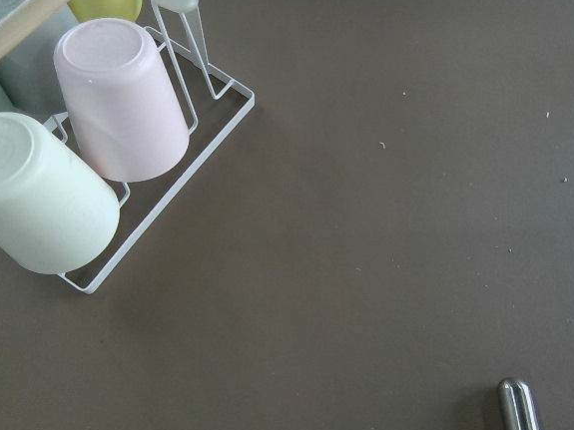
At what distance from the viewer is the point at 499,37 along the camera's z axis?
19.40 inches

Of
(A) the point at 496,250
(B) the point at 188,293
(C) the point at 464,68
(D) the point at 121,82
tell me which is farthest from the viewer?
(C) the point at 464,68

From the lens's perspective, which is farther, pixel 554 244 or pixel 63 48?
pixel 554 244

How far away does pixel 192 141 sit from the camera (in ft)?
1.408

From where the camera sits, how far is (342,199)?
419 mm

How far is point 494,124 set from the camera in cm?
45.5

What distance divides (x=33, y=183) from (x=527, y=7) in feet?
1.724

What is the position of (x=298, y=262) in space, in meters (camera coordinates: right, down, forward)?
(0.010, 0.041, 0.398)

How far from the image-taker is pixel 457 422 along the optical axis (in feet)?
1.182

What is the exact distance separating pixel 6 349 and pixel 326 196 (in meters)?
0.286

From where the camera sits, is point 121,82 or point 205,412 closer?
point 121,82

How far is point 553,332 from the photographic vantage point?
0.388 meters

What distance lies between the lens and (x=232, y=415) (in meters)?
0.354

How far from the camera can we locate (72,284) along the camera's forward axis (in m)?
0.372

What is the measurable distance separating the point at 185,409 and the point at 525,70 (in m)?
0.461

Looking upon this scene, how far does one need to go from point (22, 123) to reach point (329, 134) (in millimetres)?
266

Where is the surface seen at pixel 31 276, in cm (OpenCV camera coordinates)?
(-20.7, 5.0, 38.2)

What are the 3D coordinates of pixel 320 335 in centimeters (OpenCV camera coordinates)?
(2.8, 9.8, 37.8)

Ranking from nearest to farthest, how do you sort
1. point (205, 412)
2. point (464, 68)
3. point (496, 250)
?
point (205, 412), point (496, 250), point (464, 68)

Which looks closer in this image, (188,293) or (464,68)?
(188,293)

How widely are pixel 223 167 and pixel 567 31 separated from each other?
1.333ft

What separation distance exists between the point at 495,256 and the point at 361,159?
0.148 m

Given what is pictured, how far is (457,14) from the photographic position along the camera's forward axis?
1.641 ft
